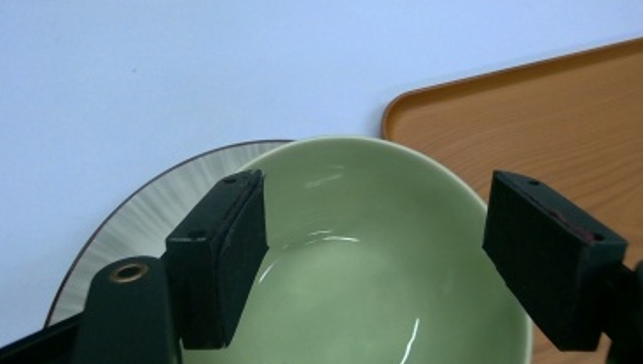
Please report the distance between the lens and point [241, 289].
84 mm.
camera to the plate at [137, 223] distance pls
179 mm.
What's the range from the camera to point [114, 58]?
250 mm.
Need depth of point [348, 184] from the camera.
171 mm.
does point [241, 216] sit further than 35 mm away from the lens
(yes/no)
Yes.
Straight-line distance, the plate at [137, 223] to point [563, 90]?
295 mm.
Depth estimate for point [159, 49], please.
256 mm.
